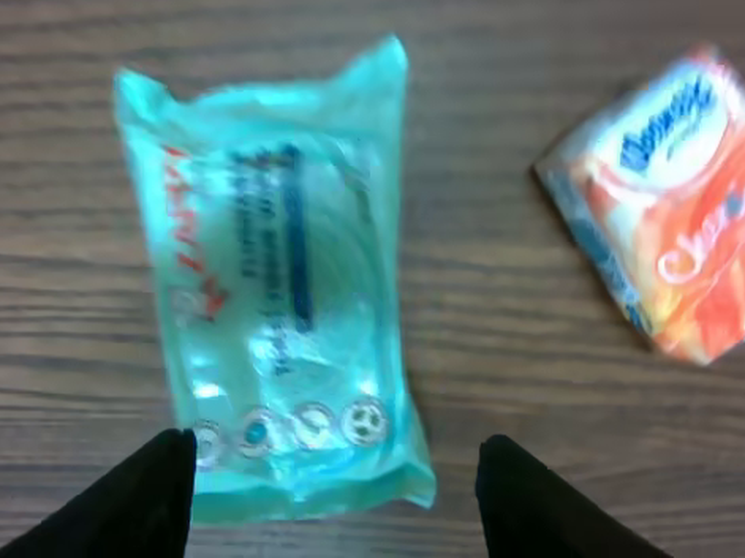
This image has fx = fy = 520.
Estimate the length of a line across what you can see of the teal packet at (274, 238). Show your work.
Real span ≈ 12.8 cm
Edge pixels: (260, 85), (302, 517)
Apparent span = √((302 − 260)² + (517 − 85)²) = 434 px
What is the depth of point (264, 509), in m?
0.149
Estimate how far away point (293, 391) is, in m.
0.139
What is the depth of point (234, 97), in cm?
14.8
